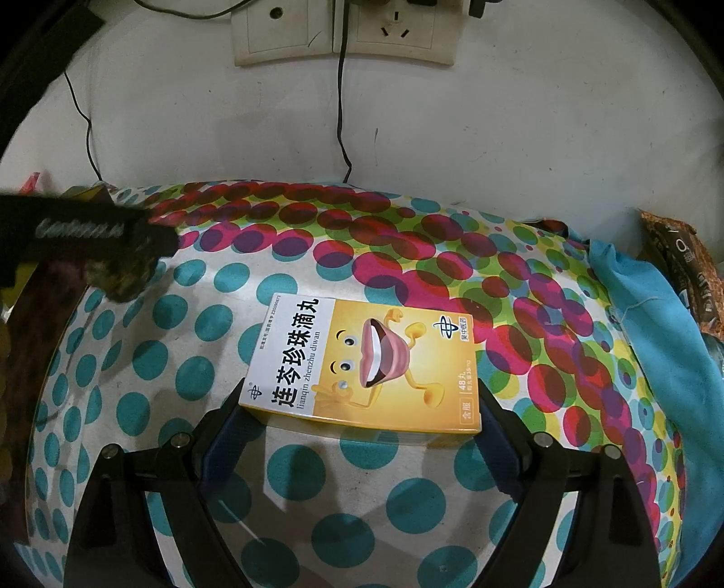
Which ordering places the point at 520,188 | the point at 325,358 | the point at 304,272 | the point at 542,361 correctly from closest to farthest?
the point at 325,358, the point at 542,361, the point at 304,272, the point at 520,188

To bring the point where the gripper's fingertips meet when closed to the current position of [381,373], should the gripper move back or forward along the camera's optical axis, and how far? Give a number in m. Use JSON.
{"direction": "back", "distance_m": 0.036}

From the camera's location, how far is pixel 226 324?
0.14 m

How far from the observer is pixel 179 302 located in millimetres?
145

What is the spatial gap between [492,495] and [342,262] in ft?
0.49

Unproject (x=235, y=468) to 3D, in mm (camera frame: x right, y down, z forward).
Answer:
(-53, 68, 94)

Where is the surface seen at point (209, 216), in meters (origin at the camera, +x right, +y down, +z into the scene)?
(-0.125, -0.074, 0.196)

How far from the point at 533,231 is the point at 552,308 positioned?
0.287 feet

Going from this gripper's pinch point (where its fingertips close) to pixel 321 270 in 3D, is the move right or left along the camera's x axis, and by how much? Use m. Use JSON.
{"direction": "left", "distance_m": 0.025}

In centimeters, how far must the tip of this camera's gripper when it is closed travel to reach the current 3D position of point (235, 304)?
8.3

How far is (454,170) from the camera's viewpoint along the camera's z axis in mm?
196

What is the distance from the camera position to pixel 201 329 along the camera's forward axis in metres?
0.14

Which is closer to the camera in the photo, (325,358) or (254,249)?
(325,358)

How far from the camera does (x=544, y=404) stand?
0.11 meters

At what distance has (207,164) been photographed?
0.23 m

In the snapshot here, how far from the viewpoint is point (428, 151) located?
0.19 m

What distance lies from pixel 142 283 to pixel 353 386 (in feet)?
0.40

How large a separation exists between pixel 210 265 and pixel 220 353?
6.9 centimetres

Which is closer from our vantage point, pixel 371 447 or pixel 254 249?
pixel 371 447

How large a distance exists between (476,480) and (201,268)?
19.5cm

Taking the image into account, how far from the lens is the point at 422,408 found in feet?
0.28

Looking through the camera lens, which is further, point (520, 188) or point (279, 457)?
point (520, 188)

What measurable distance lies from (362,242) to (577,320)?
0.16m

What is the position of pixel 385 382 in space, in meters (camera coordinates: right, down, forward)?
(0.008, 0.025, 0.091)

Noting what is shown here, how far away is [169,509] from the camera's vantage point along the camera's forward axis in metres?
0.04

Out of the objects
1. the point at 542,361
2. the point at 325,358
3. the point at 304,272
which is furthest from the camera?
the point at 304,272

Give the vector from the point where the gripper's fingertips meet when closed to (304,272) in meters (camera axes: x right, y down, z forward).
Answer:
(-0.035, -0.057, 0.032)
